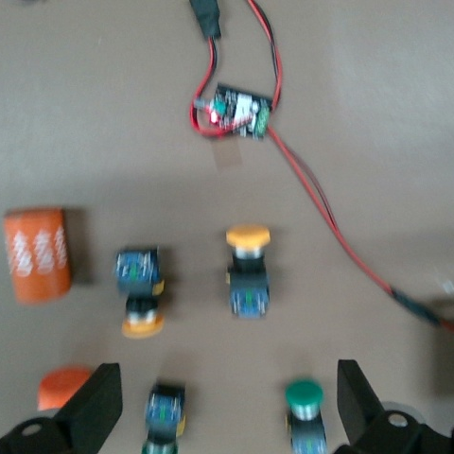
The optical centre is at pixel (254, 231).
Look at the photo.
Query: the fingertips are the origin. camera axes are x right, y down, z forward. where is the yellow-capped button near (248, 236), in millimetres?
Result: (5, -57, 156)
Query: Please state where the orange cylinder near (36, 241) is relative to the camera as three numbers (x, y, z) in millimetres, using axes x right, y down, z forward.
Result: (-189, 9, 316)
